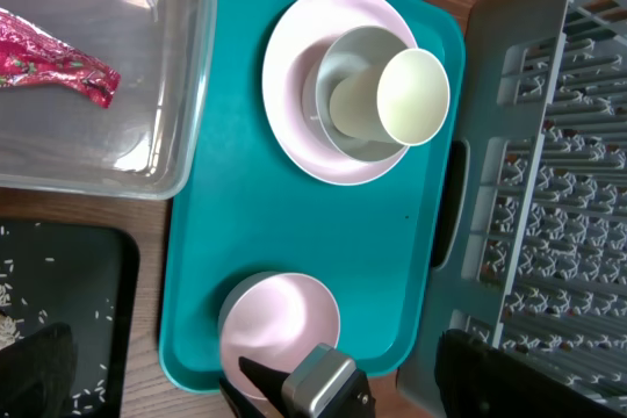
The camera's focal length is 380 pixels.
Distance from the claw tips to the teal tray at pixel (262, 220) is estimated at 11 inches.
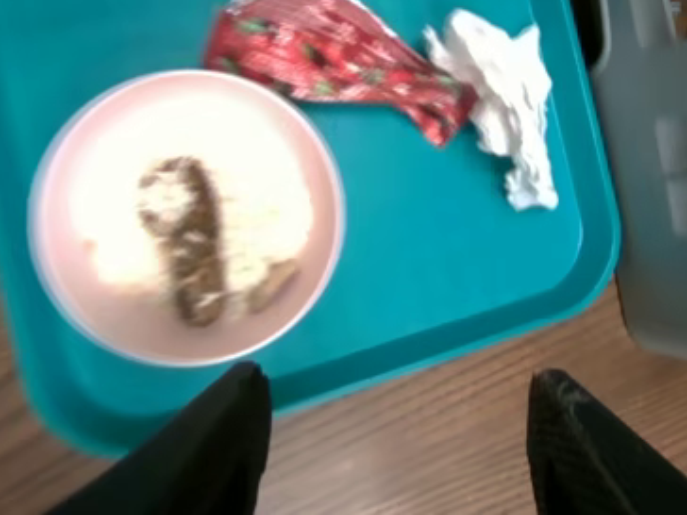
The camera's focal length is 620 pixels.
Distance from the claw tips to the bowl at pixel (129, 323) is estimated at 8 inches.
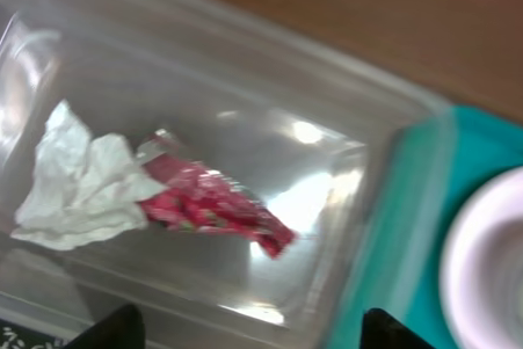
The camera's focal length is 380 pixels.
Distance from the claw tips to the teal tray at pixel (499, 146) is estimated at 12 inches.
